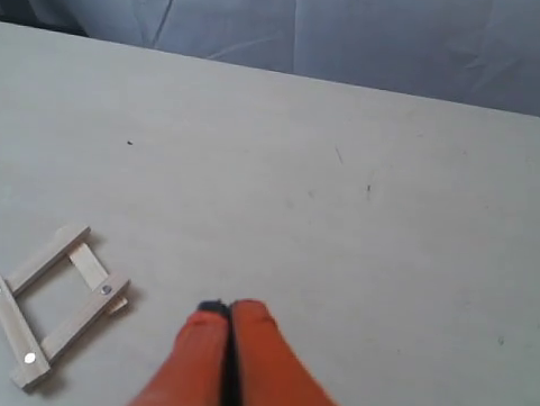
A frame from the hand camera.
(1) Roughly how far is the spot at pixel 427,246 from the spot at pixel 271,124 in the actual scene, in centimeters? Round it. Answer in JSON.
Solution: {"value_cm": 23}
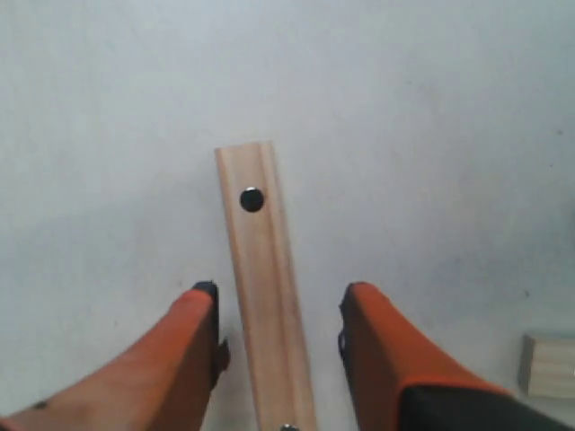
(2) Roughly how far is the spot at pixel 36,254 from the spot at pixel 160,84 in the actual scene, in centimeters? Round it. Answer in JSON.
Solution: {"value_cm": 7}
